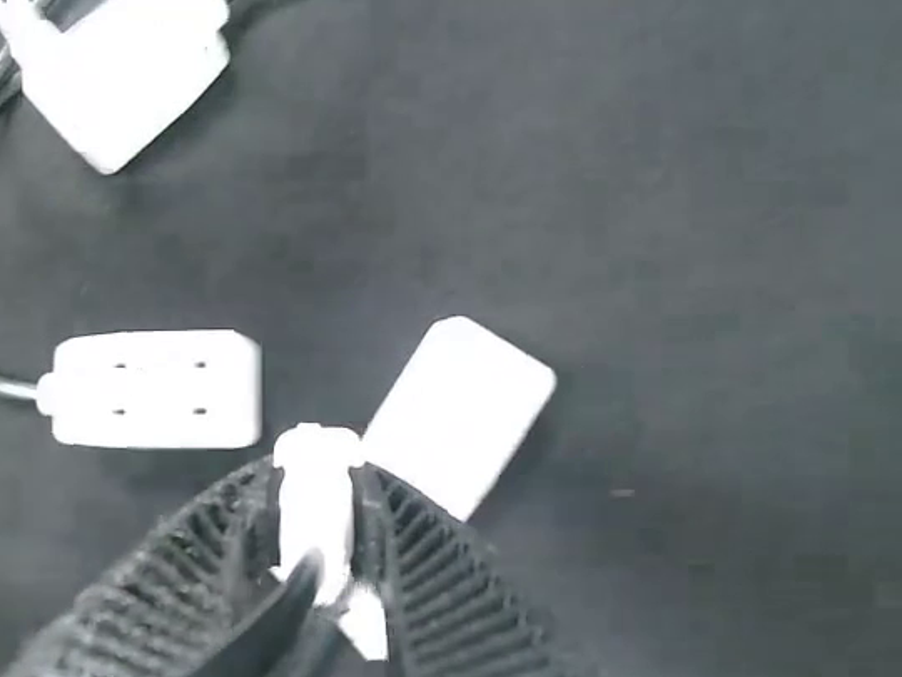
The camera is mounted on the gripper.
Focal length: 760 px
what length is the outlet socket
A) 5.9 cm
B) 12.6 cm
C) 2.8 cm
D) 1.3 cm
A
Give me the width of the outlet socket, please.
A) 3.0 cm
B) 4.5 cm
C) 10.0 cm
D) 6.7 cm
A
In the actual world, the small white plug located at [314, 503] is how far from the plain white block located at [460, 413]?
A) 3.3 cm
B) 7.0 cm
B
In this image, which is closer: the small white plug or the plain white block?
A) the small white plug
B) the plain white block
A
